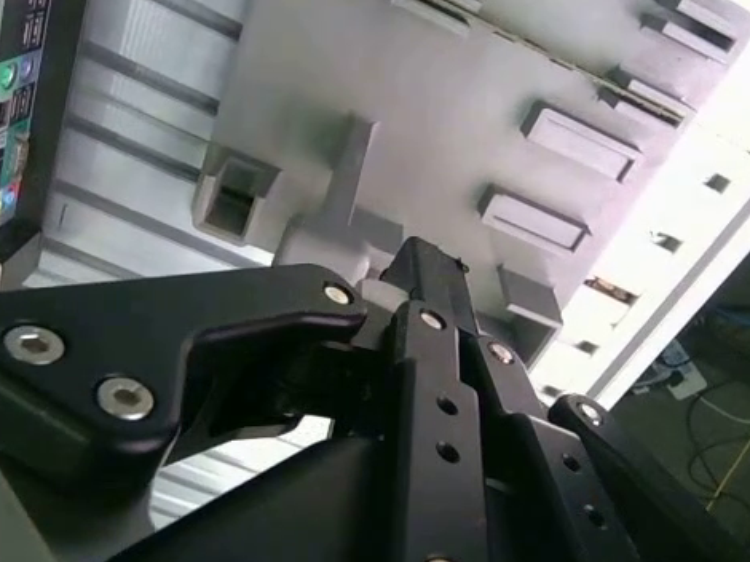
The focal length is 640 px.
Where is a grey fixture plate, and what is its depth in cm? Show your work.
Location: (329, 53)
Endpoints: (242, 34), (665, 158)
Span in the image = sqrt((665 - 242)^2 + (158 - 34)^2) = 441 px
Actual span ≈ 21.7 cm
Depth = focal length * actual span / span in the image = 640 * 21.7 / 441 = 31.5 cm
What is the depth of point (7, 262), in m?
0.315
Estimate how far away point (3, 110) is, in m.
0.282
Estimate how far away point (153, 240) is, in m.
0.363
